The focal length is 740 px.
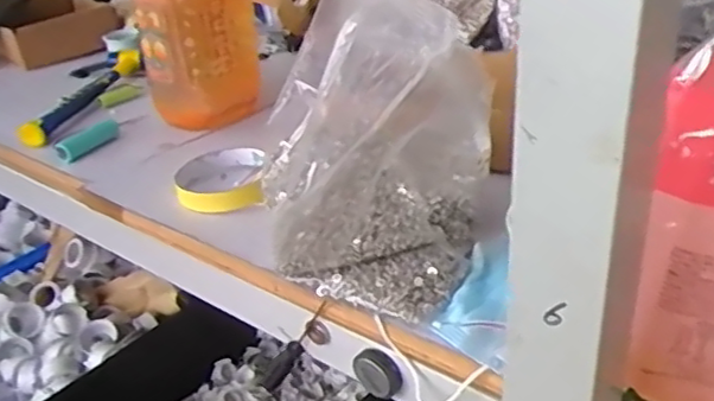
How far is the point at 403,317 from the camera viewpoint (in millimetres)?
421

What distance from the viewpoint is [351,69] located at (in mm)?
411

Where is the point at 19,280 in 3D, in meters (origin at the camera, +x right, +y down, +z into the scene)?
(-0.565, 0.134, 1.238)

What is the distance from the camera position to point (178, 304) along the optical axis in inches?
44.28

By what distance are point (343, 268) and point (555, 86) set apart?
230 millimetres

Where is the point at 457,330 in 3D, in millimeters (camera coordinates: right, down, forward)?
(55, 71, 407)

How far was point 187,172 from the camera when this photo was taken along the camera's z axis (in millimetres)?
609

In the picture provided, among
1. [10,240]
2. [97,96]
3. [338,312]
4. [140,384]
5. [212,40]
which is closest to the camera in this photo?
[338,312]

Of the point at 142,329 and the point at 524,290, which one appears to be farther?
the point at 142,329

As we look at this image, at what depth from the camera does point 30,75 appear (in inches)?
37.14

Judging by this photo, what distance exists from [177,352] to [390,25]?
801mm

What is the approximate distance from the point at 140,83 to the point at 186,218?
12.88 inches

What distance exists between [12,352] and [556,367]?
3.298 feet

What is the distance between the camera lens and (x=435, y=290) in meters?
0.435

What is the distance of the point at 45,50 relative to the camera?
100.6 cm

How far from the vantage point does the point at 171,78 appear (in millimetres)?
703

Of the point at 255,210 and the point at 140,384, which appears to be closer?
the point at 255,210

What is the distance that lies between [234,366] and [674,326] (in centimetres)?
88.7

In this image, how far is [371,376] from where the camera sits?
1.443ft

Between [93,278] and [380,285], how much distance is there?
0.911 metres

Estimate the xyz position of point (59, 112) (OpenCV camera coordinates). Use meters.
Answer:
(-0.296, -0.088, 0.736)

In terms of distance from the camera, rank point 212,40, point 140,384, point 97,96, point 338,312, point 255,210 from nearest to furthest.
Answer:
point 338,312 → point 255,210 → point 212,40 → point 97,96 → point 140,384
